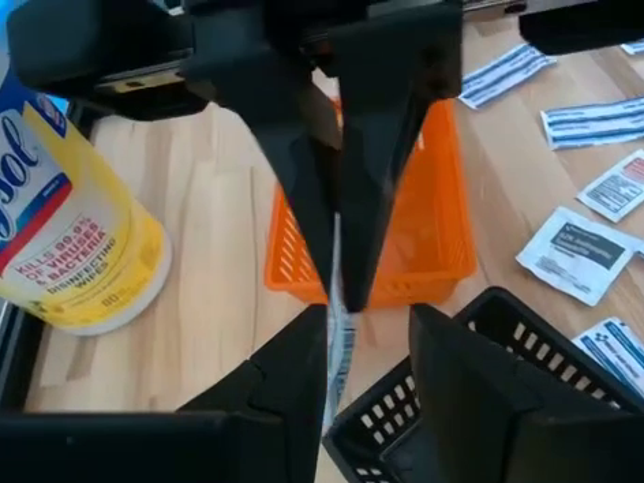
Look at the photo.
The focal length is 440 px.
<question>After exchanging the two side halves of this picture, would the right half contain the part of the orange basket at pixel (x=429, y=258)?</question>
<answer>no</answer>
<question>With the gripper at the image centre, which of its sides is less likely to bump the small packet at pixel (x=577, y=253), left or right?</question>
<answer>left</answer>
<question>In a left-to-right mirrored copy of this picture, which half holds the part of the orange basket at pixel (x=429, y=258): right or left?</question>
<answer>left</answer>
